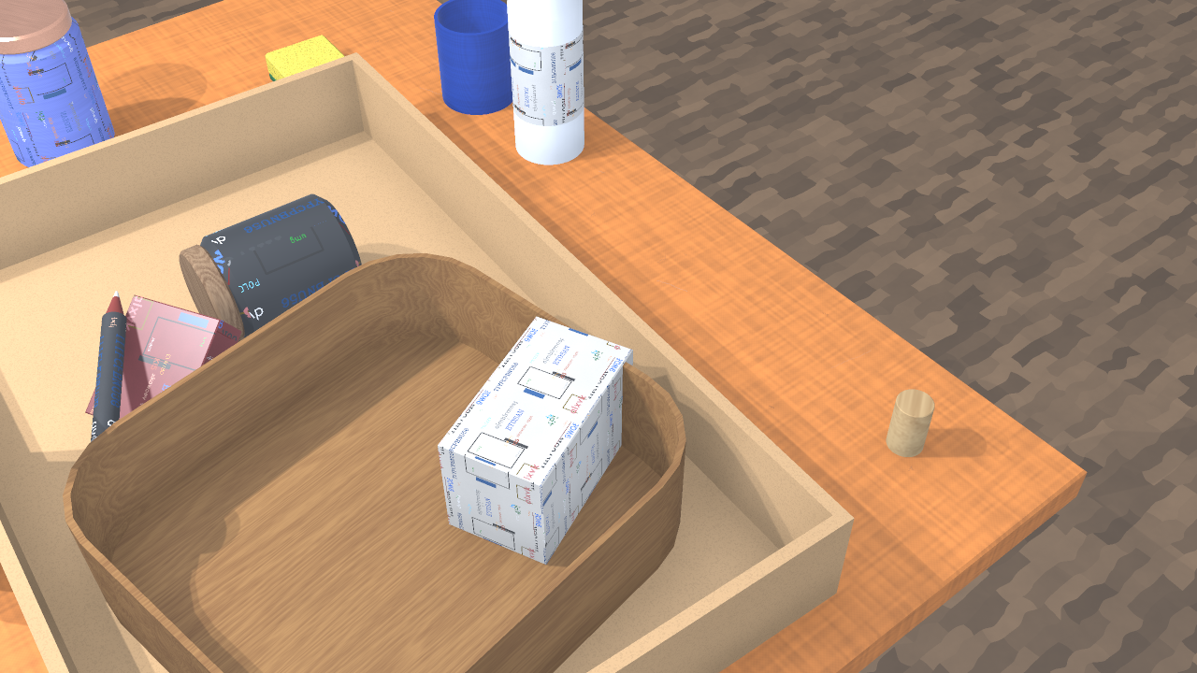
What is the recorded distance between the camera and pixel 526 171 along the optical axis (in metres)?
1.042

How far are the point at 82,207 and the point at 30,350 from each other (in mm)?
133

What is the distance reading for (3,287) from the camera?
0.936 metres

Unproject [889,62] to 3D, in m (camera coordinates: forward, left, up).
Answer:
(2.467, -0.586, 0.552)

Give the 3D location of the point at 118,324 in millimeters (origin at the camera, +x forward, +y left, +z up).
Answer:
(807, 316, 8)

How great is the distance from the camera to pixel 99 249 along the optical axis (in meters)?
0.967

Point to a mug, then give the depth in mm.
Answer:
[474,55], 1059 mm

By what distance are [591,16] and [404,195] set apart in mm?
1686

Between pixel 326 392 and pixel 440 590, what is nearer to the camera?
pixel 440 590

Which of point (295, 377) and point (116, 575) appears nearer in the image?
point (116, 575)

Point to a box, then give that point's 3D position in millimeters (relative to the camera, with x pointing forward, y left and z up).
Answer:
[535, 439], at (720, 37, -61)

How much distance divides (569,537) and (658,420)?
9.2 cm

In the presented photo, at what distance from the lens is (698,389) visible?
76.2 centimetres

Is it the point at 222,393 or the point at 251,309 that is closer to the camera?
the point at 222,393

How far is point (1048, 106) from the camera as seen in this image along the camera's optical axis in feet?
7.728

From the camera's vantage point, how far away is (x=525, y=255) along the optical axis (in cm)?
89.9

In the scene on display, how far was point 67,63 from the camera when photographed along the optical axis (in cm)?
98.6

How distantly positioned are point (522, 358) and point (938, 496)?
0.284m

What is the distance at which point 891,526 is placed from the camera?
0.777m
